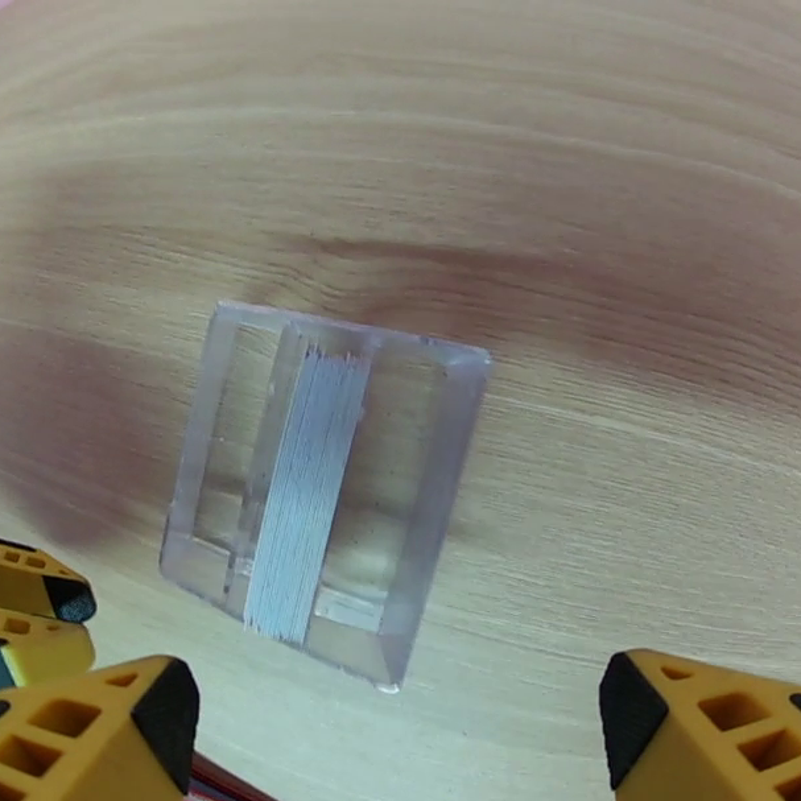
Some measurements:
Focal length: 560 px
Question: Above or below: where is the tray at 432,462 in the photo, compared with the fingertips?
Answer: Above

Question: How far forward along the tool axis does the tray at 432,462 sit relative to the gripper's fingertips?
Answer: Roughly 12.4cm

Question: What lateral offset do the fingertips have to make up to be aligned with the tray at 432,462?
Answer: 1.2cm to the right

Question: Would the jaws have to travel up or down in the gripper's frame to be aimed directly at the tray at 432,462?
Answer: Down

